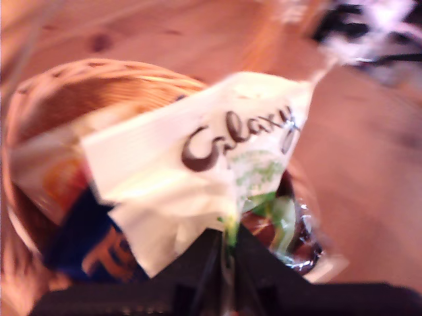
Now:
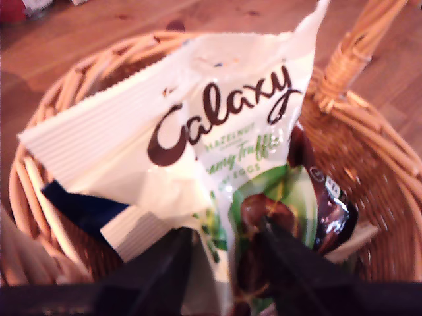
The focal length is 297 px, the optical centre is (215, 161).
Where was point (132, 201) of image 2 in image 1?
moved
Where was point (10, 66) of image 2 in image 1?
out of view
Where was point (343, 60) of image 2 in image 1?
hidden
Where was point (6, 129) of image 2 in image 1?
out of view
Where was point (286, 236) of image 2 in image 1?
on the gripper
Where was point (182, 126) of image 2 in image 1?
moved
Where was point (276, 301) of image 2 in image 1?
on the gripper
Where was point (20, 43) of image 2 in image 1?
out of view
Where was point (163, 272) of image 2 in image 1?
on the gripper
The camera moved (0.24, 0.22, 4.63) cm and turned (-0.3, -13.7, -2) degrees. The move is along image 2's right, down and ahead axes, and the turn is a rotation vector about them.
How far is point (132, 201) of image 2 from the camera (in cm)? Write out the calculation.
In image 1: it moved, so can't triangulate
Depth ≈ 10.2 cm
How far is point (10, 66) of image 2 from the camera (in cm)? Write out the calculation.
In image 1: out of view, so can't triangulate
Depth ≈ 32.9 cm
